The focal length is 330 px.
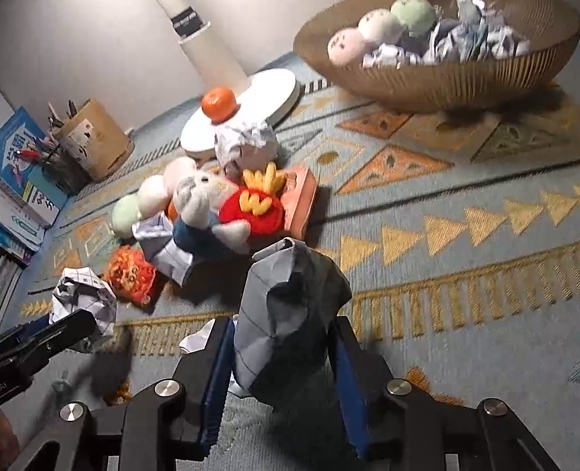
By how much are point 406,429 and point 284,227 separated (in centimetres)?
15.1

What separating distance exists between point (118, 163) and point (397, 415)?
531 millimetres

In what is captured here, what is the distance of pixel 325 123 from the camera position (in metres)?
0.289

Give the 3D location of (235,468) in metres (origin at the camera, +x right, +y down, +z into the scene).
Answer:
(-0.028, 0.123, 0.139)

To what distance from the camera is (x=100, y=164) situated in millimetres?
455

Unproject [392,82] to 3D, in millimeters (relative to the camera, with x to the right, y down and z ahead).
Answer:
(64, -95, 180)

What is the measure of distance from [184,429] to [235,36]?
45.1cm

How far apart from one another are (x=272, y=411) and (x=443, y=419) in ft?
0.359

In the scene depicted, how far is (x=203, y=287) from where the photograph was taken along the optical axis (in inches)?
9.03

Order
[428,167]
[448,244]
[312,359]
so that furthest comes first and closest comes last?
1. [428,167]
2. [448,244]
3. [312,359]

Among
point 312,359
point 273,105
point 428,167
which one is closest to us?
point 312,359

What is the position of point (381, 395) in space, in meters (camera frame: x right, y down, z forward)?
(0.024, 0.041, 0.075)

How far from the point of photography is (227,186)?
21.7 cm

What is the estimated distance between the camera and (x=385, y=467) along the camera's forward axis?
0.374 feet

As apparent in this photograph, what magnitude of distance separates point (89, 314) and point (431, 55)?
0.323 metres

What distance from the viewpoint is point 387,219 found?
196mm

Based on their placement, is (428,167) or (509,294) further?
(428,167)

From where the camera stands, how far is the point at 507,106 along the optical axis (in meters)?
0.206

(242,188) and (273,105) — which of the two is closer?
(242,188)

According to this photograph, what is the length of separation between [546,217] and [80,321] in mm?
297

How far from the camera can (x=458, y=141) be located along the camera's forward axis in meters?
0.209

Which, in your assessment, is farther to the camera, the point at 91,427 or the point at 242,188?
the point at 242,188

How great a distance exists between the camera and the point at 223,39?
0.384m
